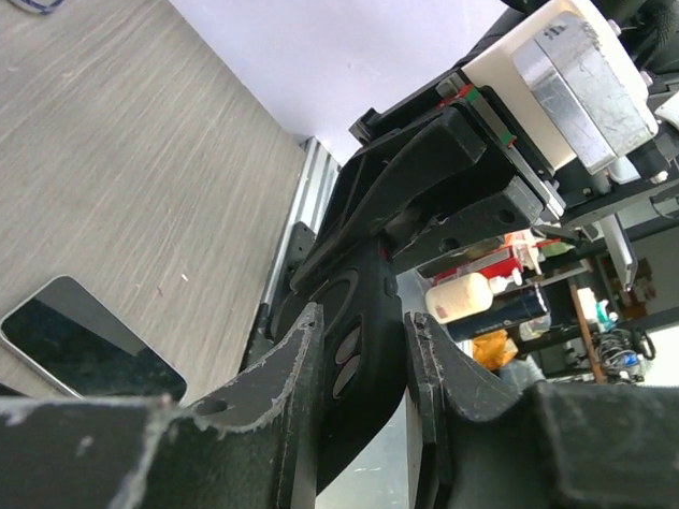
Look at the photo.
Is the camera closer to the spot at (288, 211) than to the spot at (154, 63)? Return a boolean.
false
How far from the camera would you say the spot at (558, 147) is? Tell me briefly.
Roughly 183 mm from the viewpoint.
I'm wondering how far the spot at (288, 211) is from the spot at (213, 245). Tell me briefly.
roughly 169 mm
